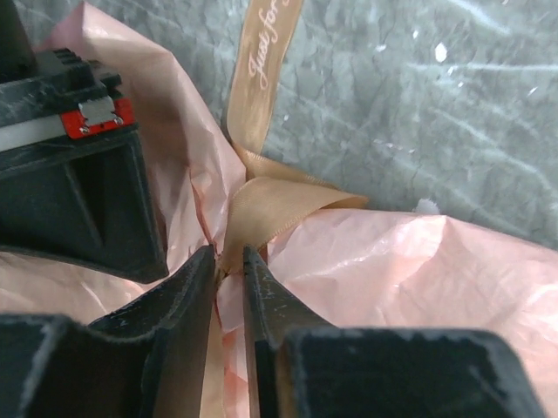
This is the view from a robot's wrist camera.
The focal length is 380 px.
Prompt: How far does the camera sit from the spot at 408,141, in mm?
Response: 193 mm

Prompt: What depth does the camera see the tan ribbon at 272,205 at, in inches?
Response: 6.2 in

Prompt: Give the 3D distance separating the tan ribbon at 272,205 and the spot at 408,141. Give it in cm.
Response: 8.3 cm

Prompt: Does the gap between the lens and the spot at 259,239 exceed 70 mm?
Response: Yes

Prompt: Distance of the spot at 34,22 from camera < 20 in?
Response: Yes

